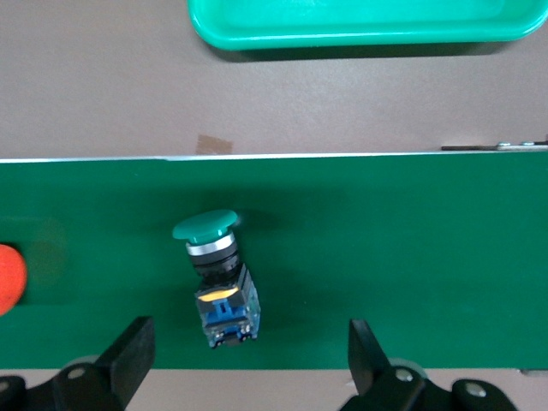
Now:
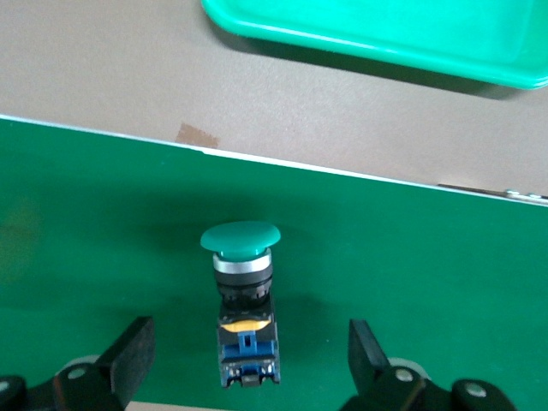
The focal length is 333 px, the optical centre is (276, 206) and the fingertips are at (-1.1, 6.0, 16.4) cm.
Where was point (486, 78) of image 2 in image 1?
[469, 38]
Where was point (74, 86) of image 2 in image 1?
[106, 121]
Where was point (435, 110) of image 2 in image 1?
[427, 78]
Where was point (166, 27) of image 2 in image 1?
[171, 55]
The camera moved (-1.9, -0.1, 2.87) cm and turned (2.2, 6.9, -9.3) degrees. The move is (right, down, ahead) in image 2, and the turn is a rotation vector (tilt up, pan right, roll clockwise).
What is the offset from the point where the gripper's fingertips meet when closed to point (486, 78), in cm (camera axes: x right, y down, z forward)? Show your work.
Same point in image 1: (469, 38)
Lens distortion: small
Corrected for the turn = (469, 38) rotated by (-2.2, -6.9, 9.3) degrees = (437, 91)
Parallax in x = 437 - 486 = -49 px
Pixels from centre = 437 - 276 = 161 px
Depth = (focal length * move right - pixels from centre * move ahead) / parallax = (333 * (-1.9) - 161 * 2.87) / (-49) = (-632.7 - 462.07) / (-49) = -1094.77 / (-49) = 22.3 cm
Right of the camera: about 14.3 cm
Down from the camera: about -8.8 cm
From the fingertips = (right, down, depth) - fingertips = (14.3, -8.8, 22.3) - (-1.1, 6.0, 16.4) = (15.4, -14.8, 5.9) cm
Between the fingers? no
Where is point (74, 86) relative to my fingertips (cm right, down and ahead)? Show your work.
Same point in image 1: (106, 121)
Lens distortion: small
Corrected for the turn = (106, 121) rotated by (-2.2, -6.9, 9.3) degrees = (71, 98)
Parallax in y = 98 - 86 = 12 px
Pixels from centre = 98 - 206 = -108 px
Depth = (focal length * move down - pixels from centre * move ahead) / parallax = (333 * (-0.1) - (-108) * 2.87) / 12 = (-33.3 - (-309.96)) / 12 = 276.66 / 12 = 23.1 cm
Right of the camera: about -14.2 cm
Down from the camera: about -8.5 cm
From the fingertips = (right, down, depth) - fingertips = (-14.2, -8.5, 23.1) - (-1.1, 6.0, 16.4) = (-13.1, -14.5, 6.7) cm
Between the fingers? no
